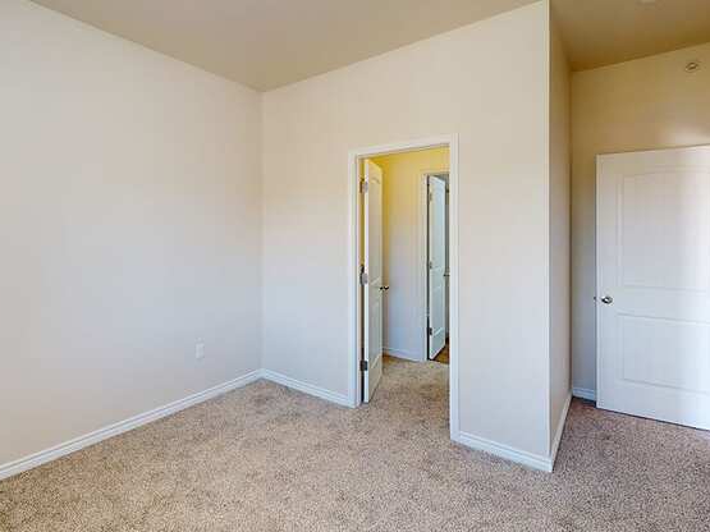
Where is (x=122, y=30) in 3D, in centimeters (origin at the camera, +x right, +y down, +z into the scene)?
(-153, -156, 264)

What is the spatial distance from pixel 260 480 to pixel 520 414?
157 cm

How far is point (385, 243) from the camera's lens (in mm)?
4494

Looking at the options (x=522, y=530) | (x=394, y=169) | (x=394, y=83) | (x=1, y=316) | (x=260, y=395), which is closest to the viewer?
(x=522, y=530)

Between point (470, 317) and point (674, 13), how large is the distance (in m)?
2.24

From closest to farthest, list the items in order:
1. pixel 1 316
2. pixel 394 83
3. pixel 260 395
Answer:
pixel 1 316, pixel 394 83, pixel 260 395

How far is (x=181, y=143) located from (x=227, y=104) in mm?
603

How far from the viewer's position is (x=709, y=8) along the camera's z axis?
7.15 feet

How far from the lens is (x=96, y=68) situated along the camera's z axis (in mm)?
2637

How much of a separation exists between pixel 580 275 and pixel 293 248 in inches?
98.4

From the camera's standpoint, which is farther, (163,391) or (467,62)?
(163,391)

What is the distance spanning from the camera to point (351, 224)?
310 cm

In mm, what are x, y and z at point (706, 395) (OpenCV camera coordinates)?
(2490, 918, 2582)

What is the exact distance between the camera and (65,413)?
8.40ft

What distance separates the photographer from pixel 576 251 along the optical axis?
317 cm

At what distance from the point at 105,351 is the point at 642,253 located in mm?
3895

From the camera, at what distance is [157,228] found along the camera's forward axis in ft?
9.79

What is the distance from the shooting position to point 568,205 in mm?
2990

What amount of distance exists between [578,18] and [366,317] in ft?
8.22

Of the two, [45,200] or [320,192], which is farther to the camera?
[320,192]

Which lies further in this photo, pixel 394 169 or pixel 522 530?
pixel 394 169

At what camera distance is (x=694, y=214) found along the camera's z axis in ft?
8.41

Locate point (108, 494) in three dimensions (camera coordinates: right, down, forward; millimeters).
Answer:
(-1313, 1221, 2138)
